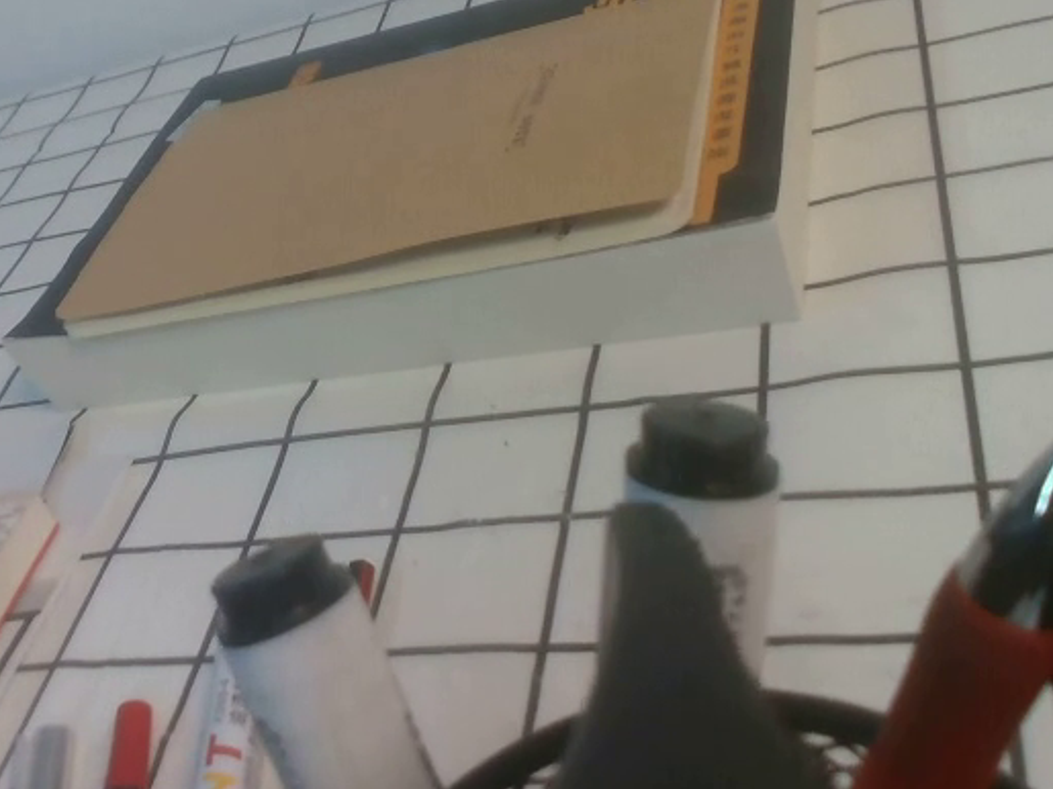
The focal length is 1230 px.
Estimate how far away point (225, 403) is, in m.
0.413
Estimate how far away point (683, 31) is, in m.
0.398
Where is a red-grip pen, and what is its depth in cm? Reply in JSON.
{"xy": [972, 669], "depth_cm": 11.1}
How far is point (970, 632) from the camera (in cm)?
11.0
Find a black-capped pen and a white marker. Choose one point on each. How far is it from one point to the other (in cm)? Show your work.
Black-capped pen: at (704, 473), depth ~ 12.3 cm
White marker: at (307, 669), depth ~ 12.4 cm
Offset across the image ~ 4.4 cm
Depth offset = 12.4 - 12.3 = 0.1 cm
Distance = sqrt(offset across the image**2 + depth offset**2) = sqrt(4.4**2 + 0.1**2) = 4.4 cm
